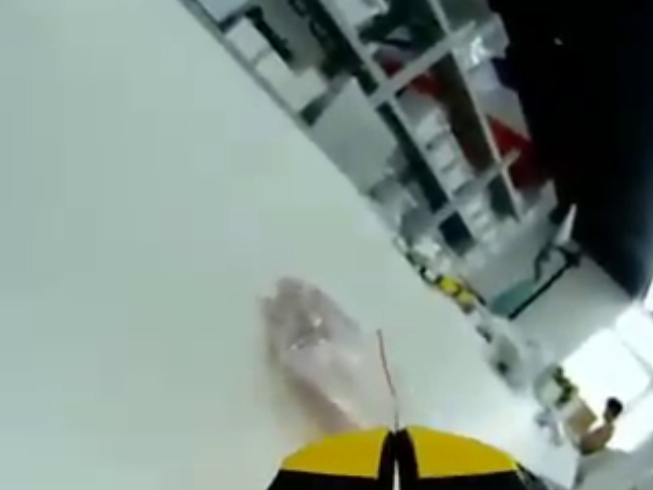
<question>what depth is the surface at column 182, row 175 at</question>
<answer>285 mm</answer>
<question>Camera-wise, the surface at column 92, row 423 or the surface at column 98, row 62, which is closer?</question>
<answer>the surface at column 92, row 423</answer>
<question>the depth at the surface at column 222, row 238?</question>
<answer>274 mm</answer>
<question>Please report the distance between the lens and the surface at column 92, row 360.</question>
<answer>117 mm</answer>
